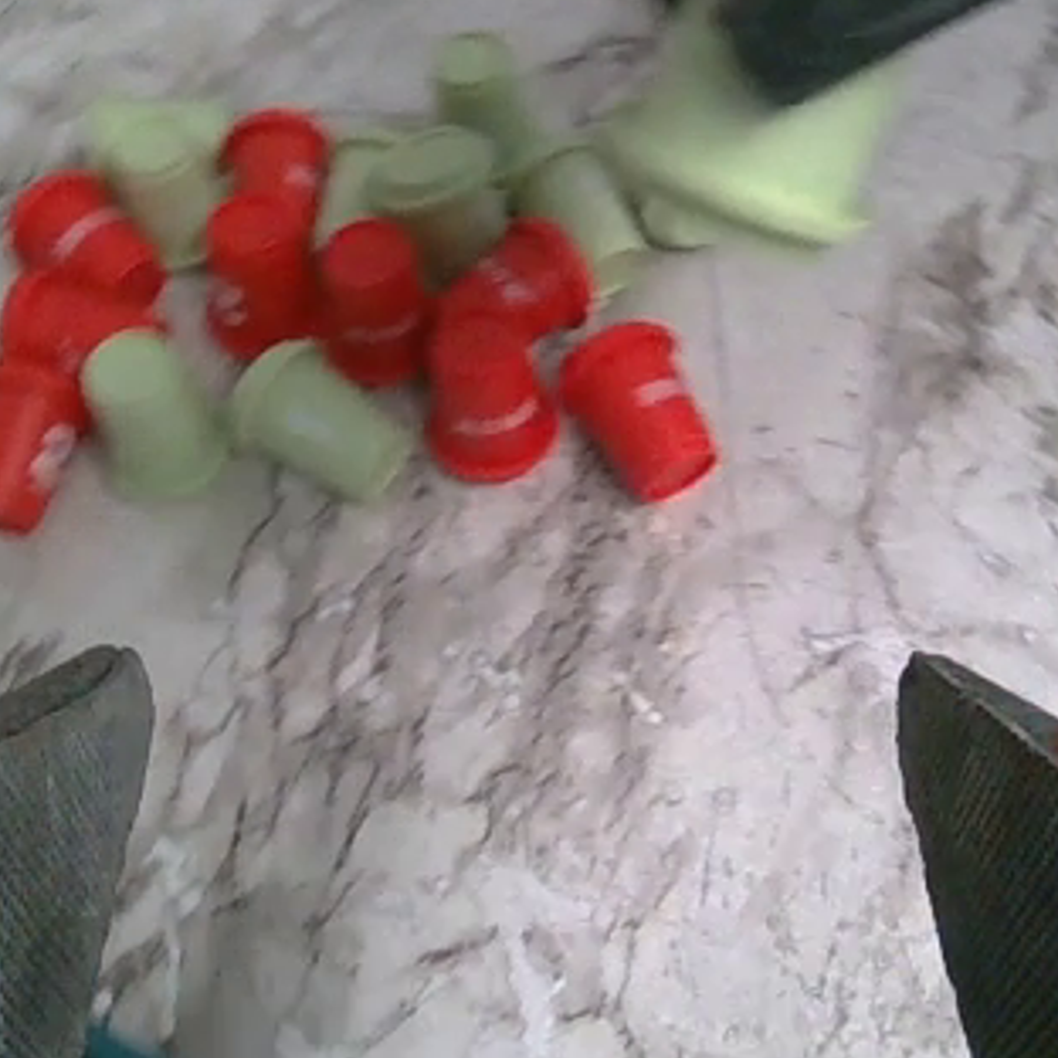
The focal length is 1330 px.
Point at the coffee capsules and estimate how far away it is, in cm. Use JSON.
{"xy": [347, 327], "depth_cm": 37.4}
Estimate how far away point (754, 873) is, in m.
0.311
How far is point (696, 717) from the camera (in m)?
0.333
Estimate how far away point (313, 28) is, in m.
0.487
